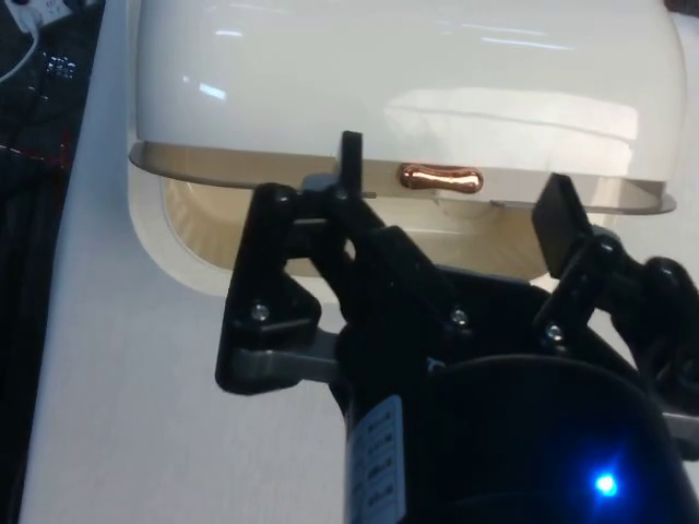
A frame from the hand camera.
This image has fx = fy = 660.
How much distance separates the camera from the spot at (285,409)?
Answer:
Roughly 0.671 metres.
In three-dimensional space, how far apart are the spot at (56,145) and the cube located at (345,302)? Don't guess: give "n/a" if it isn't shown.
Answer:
n/a
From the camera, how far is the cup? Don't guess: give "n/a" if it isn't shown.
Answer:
n/a
